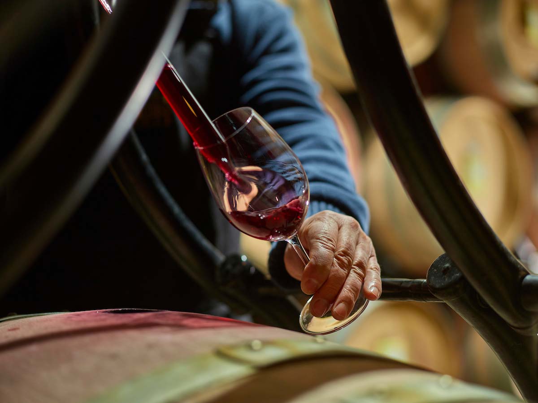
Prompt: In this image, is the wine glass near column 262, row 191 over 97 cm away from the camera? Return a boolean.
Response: False

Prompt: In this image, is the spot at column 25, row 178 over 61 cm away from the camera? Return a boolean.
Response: False

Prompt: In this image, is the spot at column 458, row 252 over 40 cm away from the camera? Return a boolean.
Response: True

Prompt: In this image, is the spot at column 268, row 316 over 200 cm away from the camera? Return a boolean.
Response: False

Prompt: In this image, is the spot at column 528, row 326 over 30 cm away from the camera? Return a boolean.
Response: True

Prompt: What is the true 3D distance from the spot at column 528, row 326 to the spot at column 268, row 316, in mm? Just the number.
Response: 313

